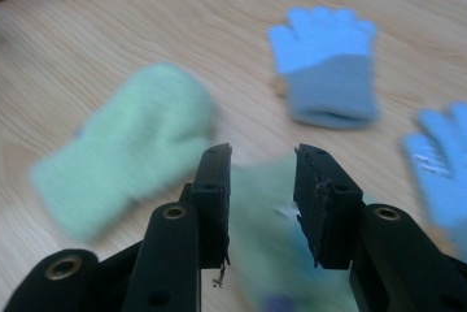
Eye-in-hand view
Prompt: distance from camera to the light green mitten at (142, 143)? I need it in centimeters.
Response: The depth is 16.1 cm.

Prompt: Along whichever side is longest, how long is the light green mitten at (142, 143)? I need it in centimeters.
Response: Best guess, 10.8 cm.

